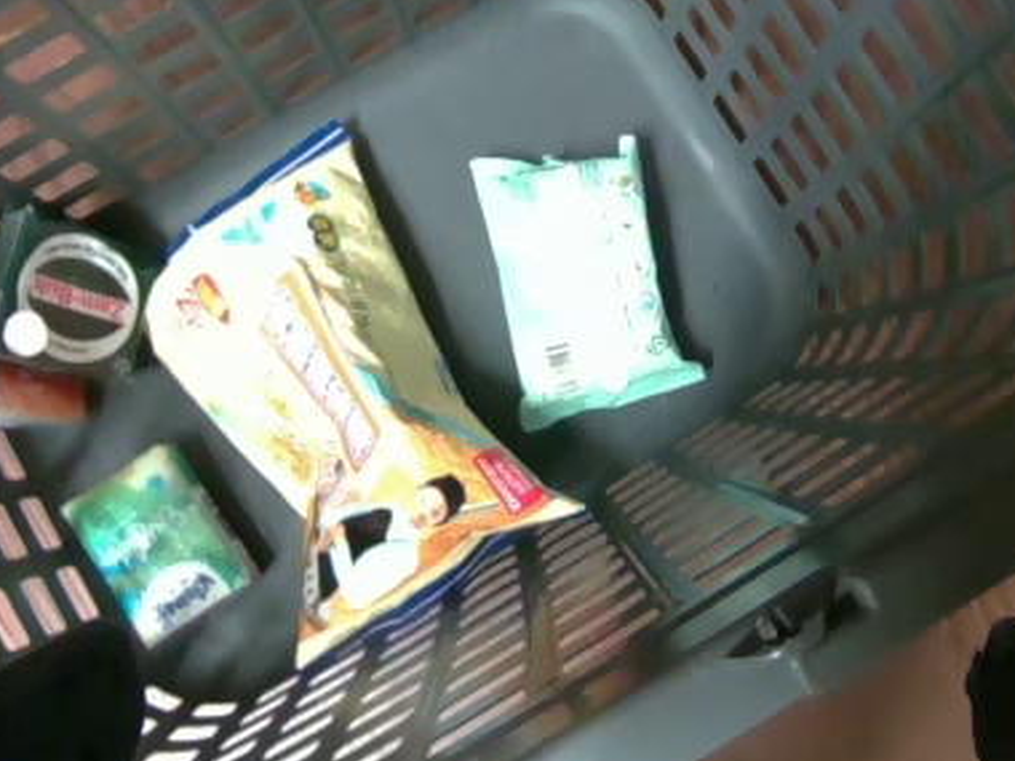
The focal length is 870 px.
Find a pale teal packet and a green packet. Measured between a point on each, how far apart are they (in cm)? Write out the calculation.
Pale teal packet: at (599, 359), depth ≈ 38.4 cm
Green packet: at (164, 551), depth ≈ 37.4 cm
Gap across the image ≈ 20.6 cm
Depth gap = 38.4 - 37.4 = 1.0 cm
Distance = √(gap across the image² + depth gap²) = √(20.6² + 1.0²) = 20.6 cm
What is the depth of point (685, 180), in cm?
42.1
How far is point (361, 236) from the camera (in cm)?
38.4
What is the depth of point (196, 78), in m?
0.359
